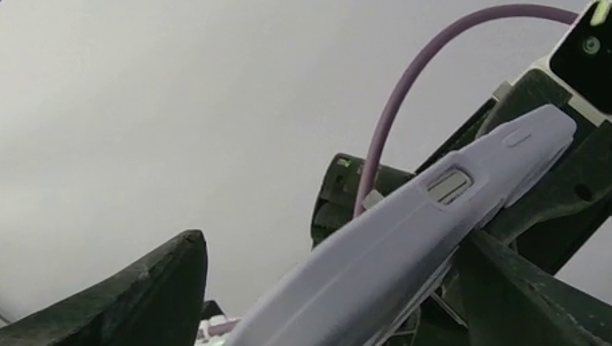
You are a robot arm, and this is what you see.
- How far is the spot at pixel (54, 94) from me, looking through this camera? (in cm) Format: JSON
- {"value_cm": 80.8}
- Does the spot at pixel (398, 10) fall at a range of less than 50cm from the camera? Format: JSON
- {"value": false}
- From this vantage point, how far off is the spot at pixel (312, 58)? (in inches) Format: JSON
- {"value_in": 30.9}
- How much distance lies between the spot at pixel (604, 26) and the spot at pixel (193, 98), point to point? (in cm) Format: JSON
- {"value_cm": 62.2}
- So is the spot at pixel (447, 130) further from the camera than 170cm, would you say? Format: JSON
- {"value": false}
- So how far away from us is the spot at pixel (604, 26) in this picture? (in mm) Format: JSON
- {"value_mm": 246}
